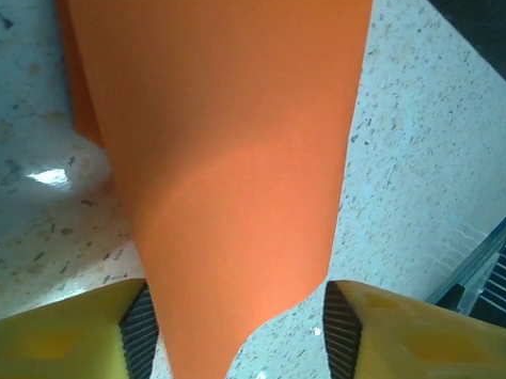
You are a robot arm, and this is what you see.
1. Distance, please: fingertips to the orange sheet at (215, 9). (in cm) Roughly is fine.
6 centimeters
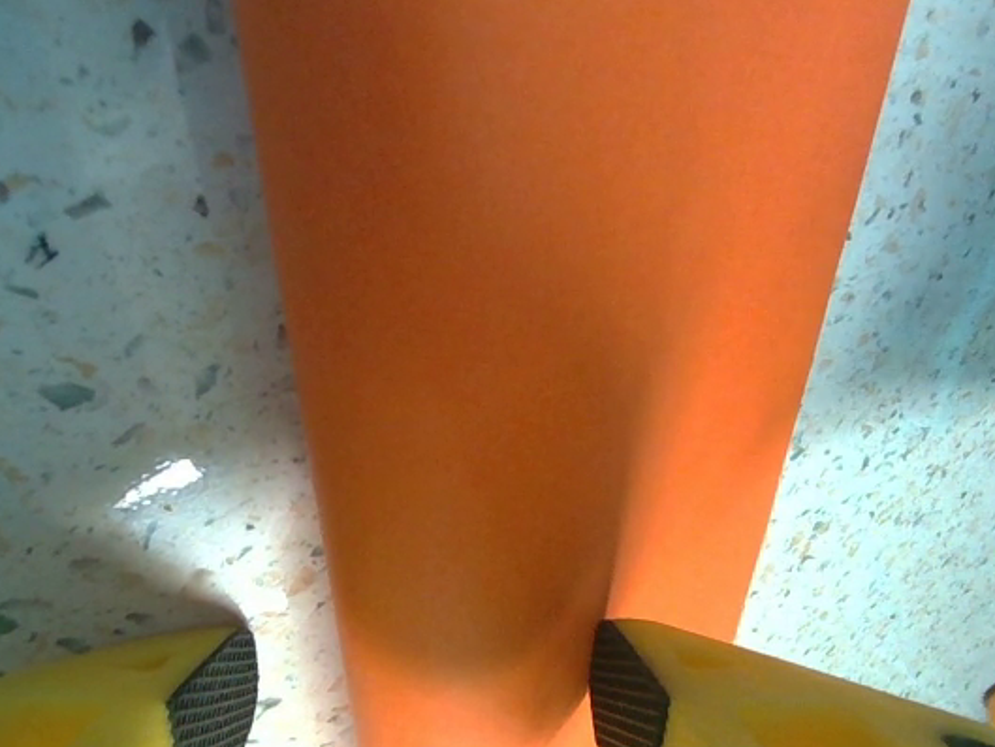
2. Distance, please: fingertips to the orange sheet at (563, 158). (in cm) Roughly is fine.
6 centimeters
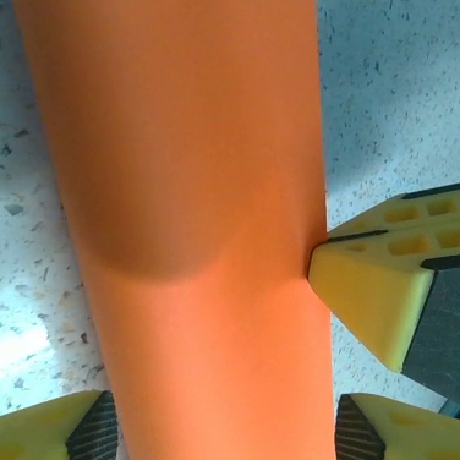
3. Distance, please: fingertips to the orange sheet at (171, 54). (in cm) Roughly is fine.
7 centimeters
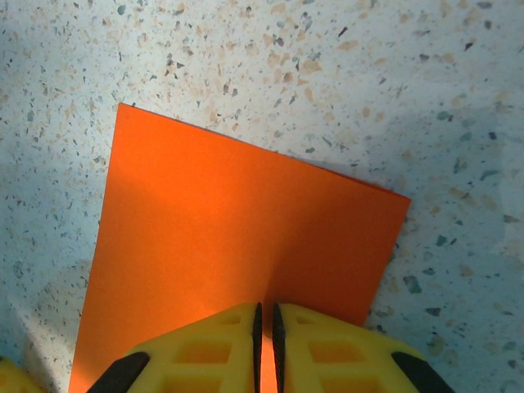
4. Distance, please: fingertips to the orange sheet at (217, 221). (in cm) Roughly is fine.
3 centimeters
